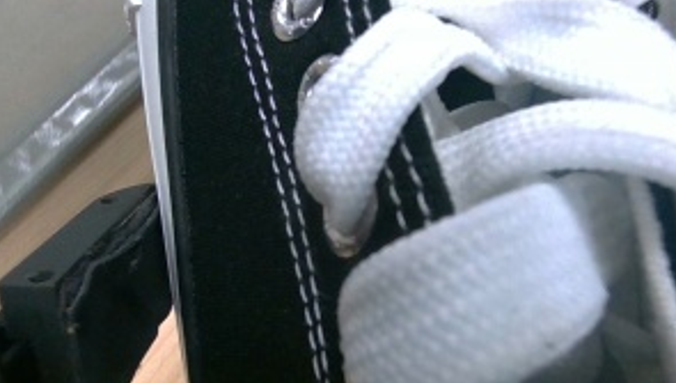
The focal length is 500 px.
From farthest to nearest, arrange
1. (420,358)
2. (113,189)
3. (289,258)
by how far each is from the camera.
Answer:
1. (113,189)
2. (289,258)
3. (420,358)

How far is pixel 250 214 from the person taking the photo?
3.09 inches

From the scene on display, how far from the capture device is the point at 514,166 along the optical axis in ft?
0.183

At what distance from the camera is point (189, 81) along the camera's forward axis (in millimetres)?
85

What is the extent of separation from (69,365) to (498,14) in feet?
0.249

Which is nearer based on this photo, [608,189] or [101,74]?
[608,189]

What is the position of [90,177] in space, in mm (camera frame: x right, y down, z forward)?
(-119, -6, 238)

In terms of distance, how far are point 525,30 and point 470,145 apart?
1.8cm

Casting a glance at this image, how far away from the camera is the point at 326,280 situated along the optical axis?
70 mm

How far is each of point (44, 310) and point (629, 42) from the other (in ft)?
0.278

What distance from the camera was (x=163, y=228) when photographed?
0.090 meters

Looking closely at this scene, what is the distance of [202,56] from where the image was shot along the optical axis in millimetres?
83

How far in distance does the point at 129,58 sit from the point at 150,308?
0.204 m

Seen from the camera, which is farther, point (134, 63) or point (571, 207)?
point (134, 63)

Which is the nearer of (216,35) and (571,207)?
(571,207)

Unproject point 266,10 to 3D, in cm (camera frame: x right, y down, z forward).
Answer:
(-1.1, -2.7, 7.7)

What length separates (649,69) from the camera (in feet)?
0.198

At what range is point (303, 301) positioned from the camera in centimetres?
7.2

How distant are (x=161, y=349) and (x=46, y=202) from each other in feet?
0.290

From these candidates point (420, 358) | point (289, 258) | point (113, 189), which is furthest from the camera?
point (113, 189)

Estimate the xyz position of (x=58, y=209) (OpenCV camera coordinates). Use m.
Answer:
(-0.132, 0.009, 0.231)

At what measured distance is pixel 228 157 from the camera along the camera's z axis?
81 millimetres

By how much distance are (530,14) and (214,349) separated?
6.9cm
